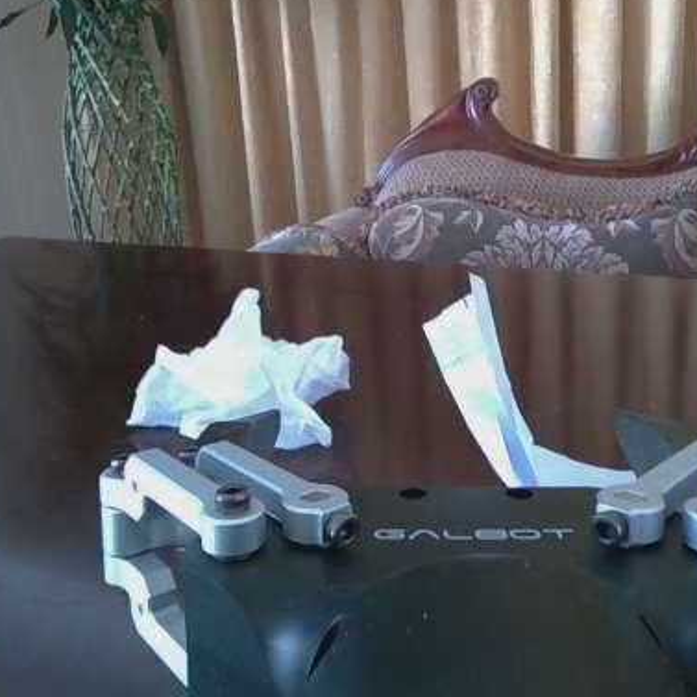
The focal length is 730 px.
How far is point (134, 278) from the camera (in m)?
0.53
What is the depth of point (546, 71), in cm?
212.1
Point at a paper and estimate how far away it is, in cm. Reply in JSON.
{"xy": [243, 374], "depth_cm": 27.5}
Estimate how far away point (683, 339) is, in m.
0.36
